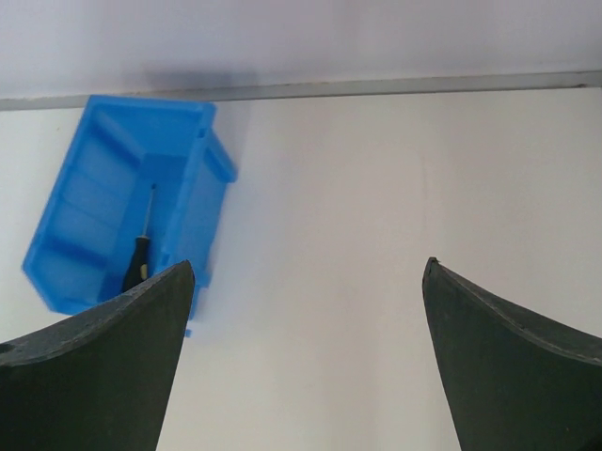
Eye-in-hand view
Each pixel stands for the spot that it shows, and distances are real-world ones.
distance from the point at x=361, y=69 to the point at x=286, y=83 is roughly 4 inches
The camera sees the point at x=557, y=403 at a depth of 3 inches.
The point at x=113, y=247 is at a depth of 20 inches.
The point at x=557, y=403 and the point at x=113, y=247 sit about 21 inches from each other.
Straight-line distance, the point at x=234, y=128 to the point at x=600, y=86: 18 inches.
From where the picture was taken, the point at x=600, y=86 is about 19 inches away.
